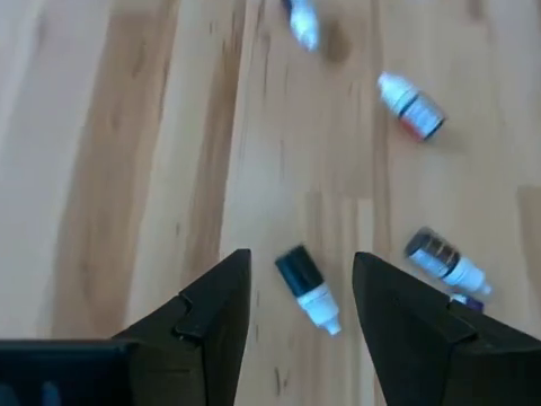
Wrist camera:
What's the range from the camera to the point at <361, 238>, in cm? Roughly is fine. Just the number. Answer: 21
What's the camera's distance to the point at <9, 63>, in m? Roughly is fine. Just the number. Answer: 0.23
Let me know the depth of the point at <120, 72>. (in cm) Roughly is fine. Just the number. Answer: 23
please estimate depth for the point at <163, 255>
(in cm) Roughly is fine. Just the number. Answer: 20
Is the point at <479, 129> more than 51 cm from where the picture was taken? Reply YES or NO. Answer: NO.
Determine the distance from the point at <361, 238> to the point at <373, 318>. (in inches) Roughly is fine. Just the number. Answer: 5
